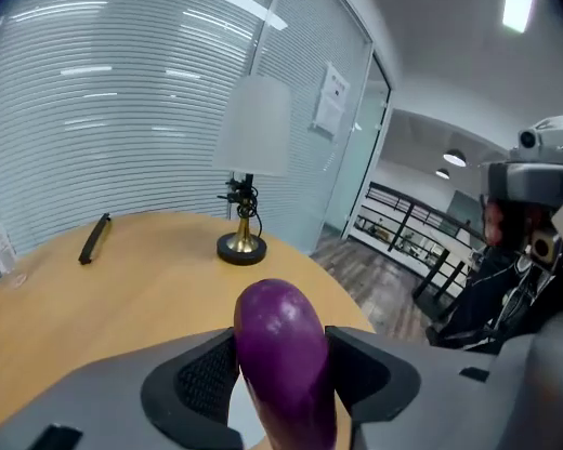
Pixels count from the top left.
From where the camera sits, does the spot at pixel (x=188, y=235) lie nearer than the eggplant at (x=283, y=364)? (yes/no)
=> no
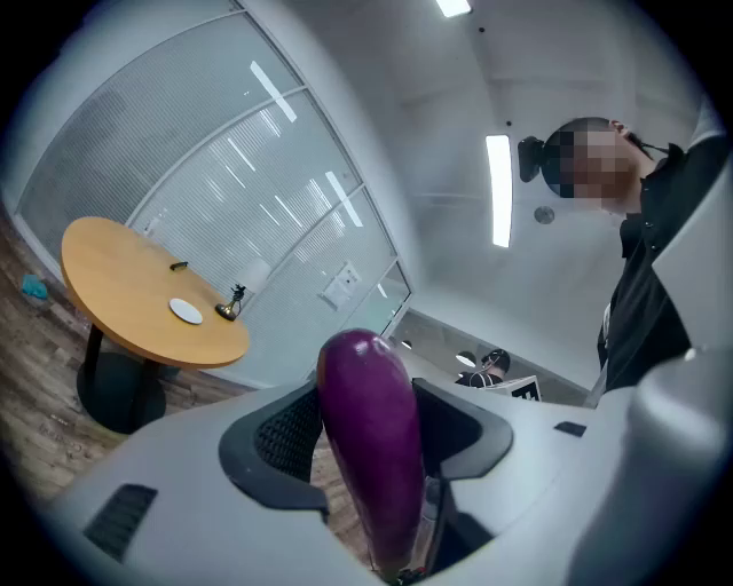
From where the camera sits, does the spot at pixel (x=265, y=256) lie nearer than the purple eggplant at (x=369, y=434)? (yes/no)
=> no
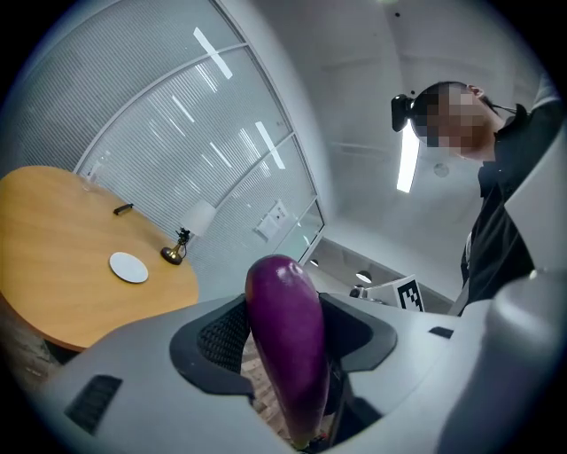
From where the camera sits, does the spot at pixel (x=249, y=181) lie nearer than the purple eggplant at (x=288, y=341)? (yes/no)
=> no
